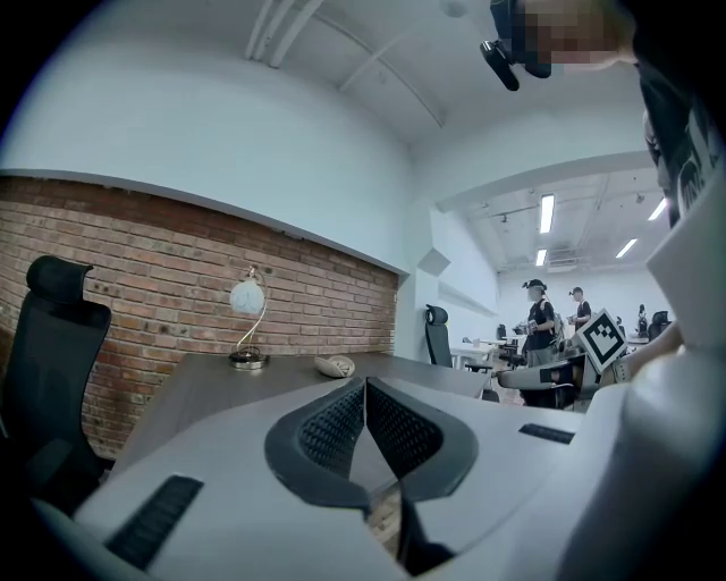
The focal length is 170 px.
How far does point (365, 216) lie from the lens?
1.160 m

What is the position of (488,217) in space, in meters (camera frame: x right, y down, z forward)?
(2.513, -1.478, 2.807)

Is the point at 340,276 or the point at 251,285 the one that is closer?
the point at 251,285

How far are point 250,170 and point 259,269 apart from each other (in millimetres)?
515

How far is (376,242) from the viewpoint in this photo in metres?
1.202

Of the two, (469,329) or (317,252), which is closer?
(317,252)

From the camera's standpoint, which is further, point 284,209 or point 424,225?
point 424,225

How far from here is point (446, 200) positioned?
1.438 meters

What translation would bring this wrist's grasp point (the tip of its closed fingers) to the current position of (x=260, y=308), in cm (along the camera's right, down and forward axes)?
(-41.4, 1.4, 50.7)

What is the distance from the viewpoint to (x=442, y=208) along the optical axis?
1552 mm

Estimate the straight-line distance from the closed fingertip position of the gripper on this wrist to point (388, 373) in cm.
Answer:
72.9

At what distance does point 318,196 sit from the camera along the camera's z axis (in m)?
0.915

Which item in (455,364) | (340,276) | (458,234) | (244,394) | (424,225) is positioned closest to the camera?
(244,394)

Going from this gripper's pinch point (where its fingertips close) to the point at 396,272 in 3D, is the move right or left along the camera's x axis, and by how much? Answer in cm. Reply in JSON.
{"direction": "right", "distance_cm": 28.5}

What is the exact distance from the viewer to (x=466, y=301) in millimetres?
2773

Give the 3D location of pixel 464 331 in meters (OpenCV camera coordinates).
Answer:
(1.894, 0.761, 2.856)

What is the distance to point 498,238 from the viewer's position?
11.404ft

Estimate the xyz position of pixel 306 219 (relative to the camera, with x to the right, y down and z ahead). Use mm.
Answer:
(-302, -388, 861)

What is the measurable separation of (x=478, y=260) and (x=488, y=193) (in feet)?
8.414

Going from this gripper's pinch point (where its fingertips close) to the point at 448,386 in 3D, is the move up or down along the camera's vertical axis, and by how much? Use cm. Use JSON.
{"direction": "down", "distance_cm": 33.0}

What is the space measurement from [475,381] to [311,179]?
1363 millimetres

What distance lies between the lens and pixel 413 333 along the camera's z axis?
4.351ft

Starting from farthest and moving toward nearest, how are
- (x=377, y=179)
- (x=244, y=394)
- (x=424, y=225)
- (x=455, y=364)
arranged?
1. (x=455, y=364)
2. (x=424, y=225)
3. (x=377, y=179)
4. (x=244, y=394)

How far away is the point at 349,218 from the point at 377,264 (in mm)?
410

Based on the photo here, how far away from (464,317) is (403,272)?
2.238 metres

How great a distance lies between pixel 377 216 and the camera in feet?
4.080

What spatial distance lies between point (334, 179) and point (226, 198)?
66.6 cm
